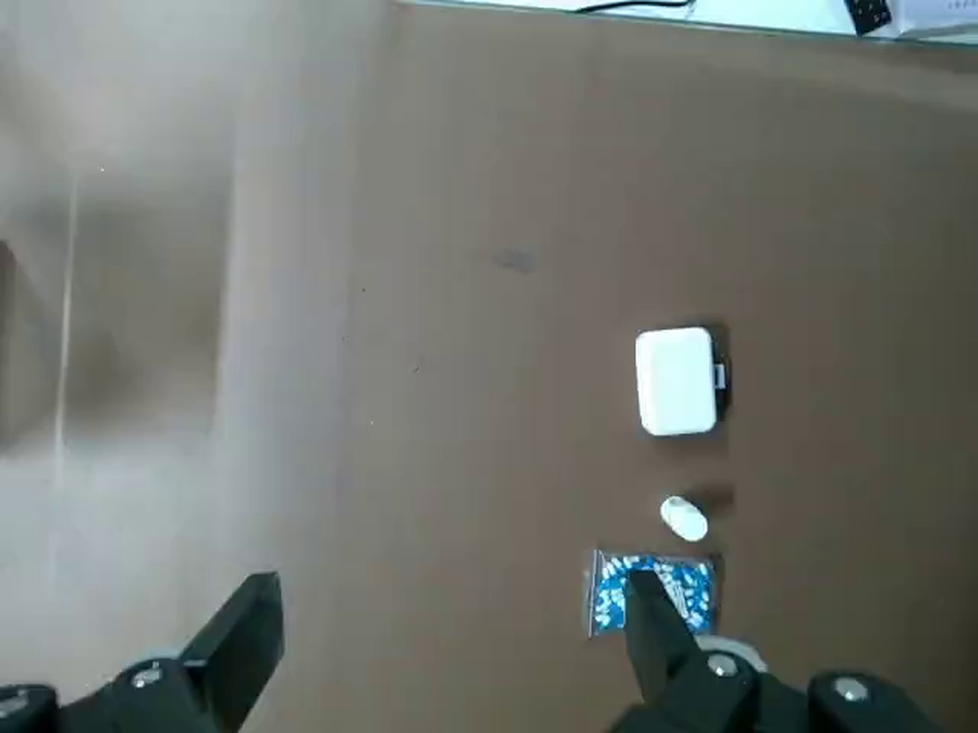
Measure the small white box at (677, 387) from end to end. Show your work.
True span ≈ 10.9 cm
Endpoints: (673, 328), (681, 433)
Span in pixels = √((681 - 673)² + (433 - 328)²) = 105 px
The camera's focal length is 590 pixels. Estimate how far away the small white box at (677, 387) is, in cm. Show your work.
Distance from the camera = focal length × true span / span in pixels = 590 × 10.9 / 105 = 61.2 cm
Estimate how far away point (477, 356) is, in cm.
63.2
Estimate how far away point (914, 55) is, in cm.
62.8
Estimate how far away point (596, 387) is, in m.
0.637
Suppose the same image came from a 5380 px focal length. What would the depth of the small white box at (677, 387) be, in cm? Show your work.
Distance from the camera = focal length × true span / span in pixels = 5380 × 10.9 / 105 = 558.5 cm
